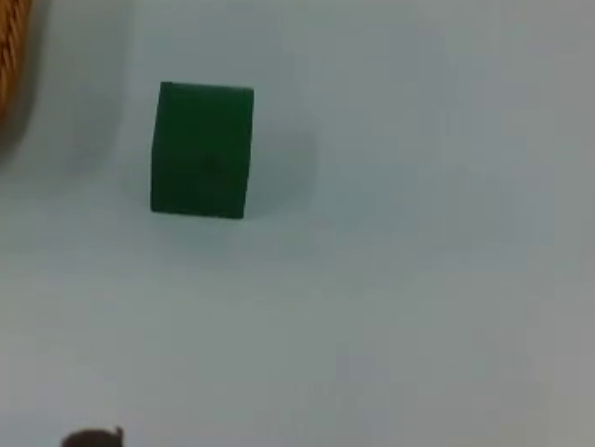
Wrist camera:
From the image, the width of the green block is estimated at 1.9 inches.
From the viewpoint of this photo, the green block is 19.7 inches away.
